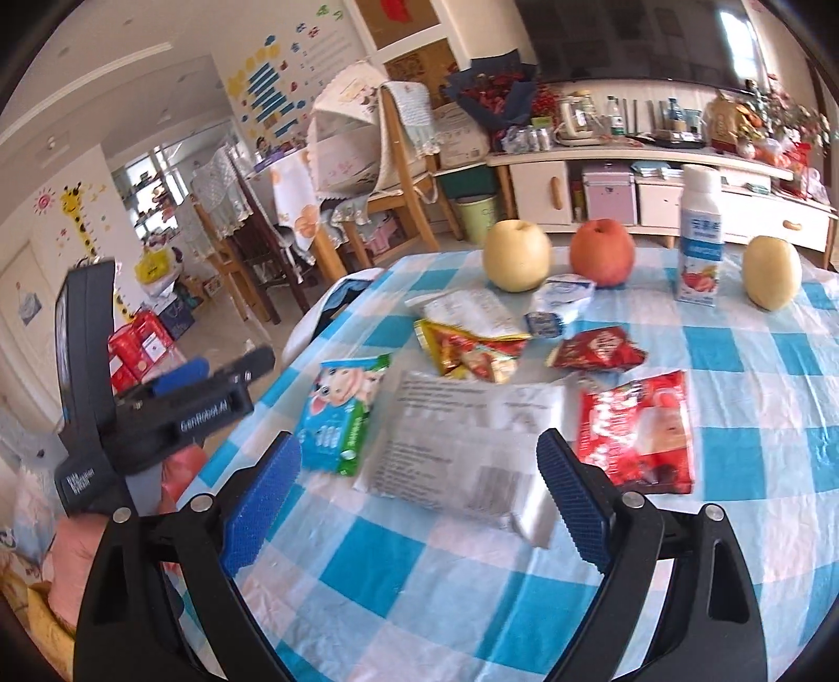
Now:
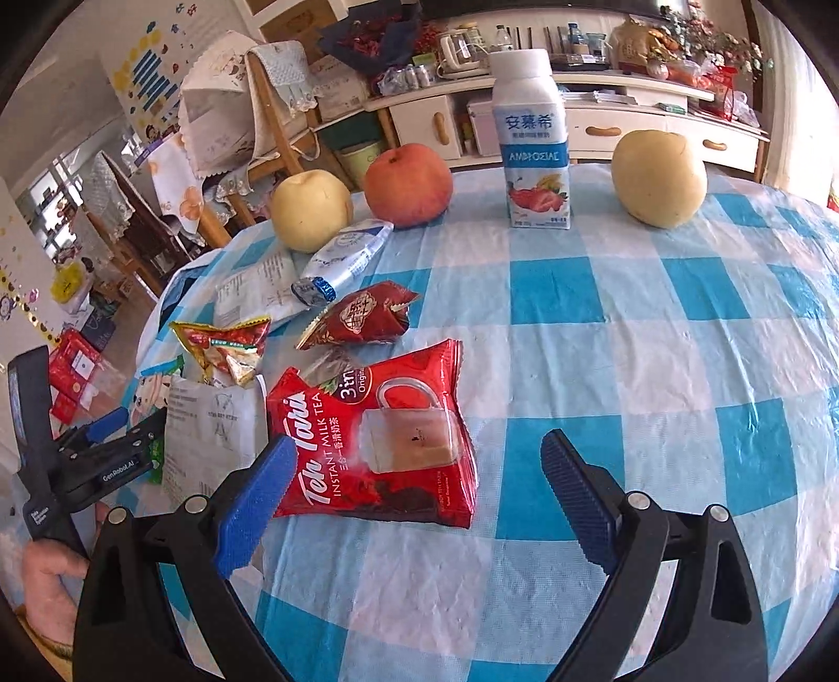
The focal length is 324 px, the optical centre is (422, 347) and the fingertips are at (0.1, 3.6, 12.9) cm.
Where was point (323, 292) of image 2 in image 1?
[557, 326]
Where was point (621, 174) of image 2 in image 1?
[751, 269]
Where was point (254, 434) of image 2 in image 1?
[560, 421]
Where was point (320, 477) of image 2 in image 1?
[605, 457]
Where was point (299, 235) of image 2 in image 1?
[514, 275]
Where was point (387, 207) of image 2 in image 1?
[591, 268]
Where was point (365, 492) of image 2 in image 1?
[634, 469]
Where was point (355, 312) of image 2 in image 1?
[603, 345]
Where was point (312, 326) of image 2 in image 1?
[556, 351]
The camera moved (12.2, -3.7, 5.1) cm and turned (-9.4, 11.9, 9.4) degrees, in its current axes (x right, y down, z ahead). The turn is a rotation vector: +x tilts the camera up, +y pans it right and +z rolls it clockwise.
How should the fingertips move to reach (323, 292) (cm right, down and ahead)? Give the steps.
Same point in image 1: (557, 326)
Lens distortion: too large to triangulate
Depth ≈ 21.4 cm
Right of the camera ≈ -6.8 cm
Down from the camera ≈ -3.8 cm
From the fingertips = (right, down, depth) − fingertips = (-6.8, -3.8, 21.4) − (0.1, 3.6, 12.9) = (-6.9, -7.4, 8.5) cm
Between the fingers? no
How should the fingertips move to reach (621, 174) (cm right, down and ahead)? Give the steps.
Same point in image 1: (751, 269)
Lens distortion: too large to triangulate
Depth ≈ 18.2 cm
Right of the camera ≈ 14.9 cm
Down from the camera ≈ -12.9 cm
From the fingertips = (right, down, depth) − fingertips = (14.9, -12.9, 18.2) − (0.1, 3.6, 12.9) = (14.8, -16.5, 5.3) cm
Between the fingers? no
